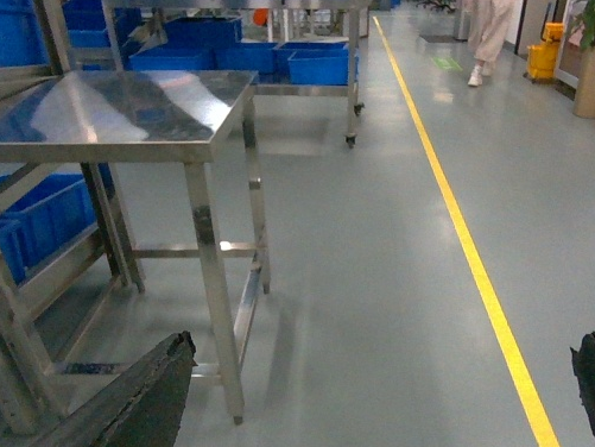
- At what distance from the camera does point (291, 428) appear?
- 1.23m
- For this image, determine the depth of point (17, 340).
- 1.15m
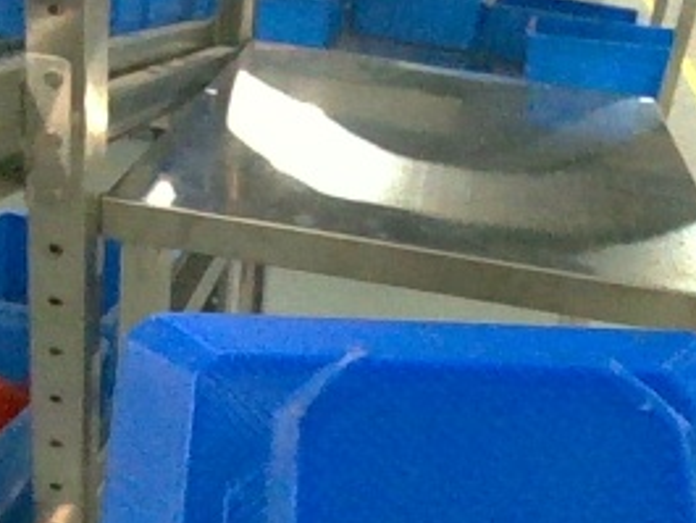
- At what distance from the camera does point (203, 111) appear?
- 1.15m
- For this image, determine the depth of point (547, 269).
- 0.87m
